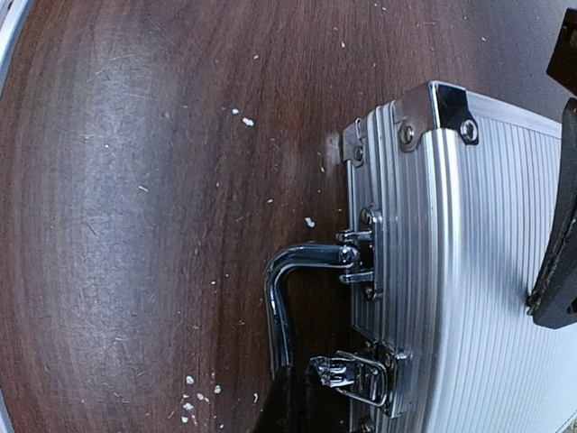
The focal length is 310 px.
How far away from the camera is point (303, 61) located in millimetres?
132

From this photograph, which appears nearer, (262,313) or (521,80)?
(262,313)

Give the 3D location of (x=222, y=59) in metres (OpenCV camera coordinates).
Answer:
(-0.031, -0.068, 0.122)

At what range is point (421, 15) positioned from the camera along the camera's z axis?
0.16m

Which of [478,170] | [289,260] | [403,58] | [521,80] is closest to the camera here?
[478,170]

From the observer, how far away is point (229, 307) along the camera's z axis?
122mm

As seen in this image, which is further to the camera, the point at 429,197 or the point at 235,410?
the point at 235,410

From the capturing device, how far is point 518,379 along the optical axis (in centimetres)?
9.2

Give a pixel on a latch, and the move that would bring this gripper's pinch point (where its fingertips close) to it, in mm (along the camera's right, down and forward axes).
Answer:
(356, 374), offset (23, 8, 15)

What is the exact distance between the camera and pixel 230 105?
0.403 feet

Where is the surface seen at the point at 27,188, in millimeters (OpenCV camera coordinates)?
(-114, -11, 97)

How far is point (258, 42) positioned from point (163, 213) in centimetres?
8.7

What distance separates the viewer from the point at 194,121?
0.12 m

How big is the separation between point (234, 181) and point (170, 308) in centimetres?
5.9

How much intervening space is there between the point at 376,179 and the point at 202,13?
11.0 cm

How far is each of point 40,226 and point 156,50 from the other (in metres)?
0.09

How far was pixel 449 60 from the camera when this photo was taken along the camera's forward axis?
0.526ft

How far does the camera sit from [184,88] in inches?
4.61
